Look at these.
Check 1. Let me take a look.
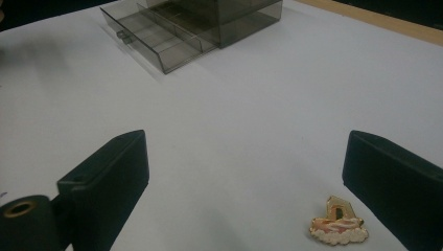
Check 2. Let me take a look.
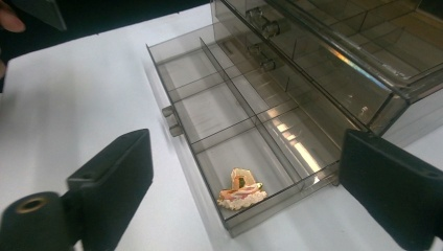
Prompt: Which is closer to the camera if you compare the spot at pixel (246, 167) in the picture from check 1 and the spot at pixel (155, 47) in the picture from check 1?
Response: spot at pixel (246, 167) in the picture from check 1

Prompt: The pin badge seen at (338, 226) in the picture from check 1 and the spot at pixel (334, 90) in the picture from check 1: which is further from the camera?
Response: spot at pixel (334, 90) in the picture from check 1

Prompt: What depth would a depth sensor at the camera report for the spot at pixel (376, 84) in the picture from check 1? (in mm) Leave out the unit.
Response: 261

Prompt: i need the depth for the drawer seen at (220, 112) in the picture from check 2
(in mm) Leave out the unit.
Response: 239

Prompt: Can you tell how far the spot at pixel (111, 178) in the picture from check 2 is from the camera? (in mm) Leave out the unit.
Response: 66

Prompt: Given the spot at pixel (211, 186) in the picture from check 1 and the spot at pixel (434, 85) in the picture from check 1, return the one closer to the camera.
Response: spot at pixel (211, 186) in the picture from check 1

